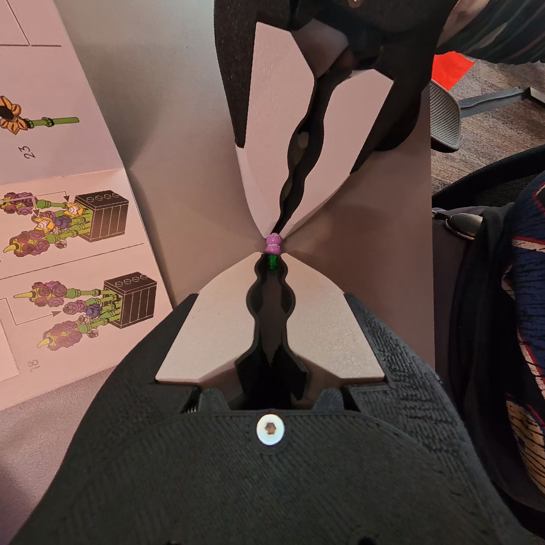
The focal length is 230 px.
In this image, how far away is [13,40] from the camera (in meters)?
0.087

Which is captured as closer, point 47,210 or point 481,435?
point 47,210

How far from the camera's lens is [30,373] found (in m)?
0.104

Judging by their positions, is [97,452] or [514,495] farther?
[514,495]

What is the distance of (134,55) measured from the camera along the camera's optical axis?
144mm

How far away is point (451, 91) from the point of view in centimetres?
140.2

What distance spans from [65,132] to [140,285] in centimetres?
8.0

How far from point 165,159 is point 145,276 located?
2.88 inches

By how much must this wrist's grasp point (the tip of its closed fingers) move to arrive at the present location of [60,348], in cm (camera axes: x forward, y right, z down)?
(-3.5, -10.0, 4.5)

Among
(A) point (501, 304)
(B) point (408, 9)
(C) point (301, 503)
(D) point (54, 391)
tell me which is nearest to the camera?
(C) point (301, 503)

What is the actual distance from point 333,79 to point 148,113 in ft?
0.367

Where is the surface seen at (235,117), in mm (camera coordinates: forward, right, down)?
(96, -15, -65)

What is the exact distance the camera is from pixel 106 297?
116mm

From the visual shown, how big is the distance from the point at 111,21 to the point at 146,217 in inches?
5.11

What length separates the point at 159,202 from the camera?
134mm

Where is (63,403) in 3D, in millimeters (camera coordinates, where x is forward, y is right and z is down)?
(106, -97, 61)

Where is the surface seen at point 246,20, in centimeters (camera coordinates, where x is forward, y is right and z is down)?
(8.0, -0.9, -8.8)

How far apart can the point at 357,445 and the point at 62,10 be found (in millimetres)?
254

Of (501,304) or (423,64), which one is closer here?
(423,64)

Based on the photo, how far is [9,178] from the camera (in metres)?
0.110

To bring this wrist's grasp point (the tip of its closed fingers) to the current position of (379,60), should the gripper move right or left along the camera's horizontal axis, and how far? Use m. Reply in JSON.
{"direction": "right", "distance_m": 0.045}

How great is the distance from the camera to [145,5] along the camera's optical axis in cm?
15.2

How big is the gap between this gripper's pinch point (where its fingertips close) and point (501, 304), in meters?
0.176

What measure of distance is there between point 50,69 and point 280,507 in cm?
16.6

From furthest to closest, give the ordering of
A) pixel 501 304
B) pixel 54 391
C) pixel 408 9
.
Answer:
1. pixel 501 304
2. pixel 54 391
3. pixel 408 9

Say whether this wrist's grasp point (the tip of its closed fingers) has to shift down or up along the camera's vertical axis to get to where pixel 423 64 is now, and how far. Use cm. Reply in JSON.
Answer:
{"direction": "up", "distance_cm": 8.1}

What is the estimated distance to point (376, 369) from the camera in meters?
0.065
